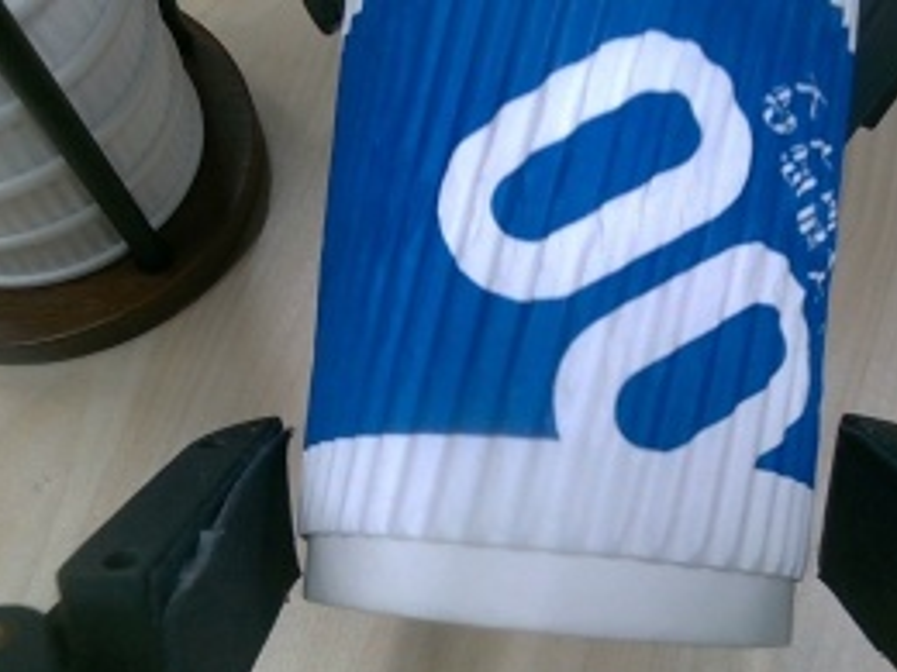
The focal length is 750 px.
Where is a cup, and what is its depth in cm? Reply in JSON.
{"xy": [584, 174], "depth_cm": 7.1}
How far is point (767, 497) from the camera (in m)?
0.075
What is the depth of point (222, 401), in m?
0.174
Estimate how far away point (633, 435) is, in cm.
7.1
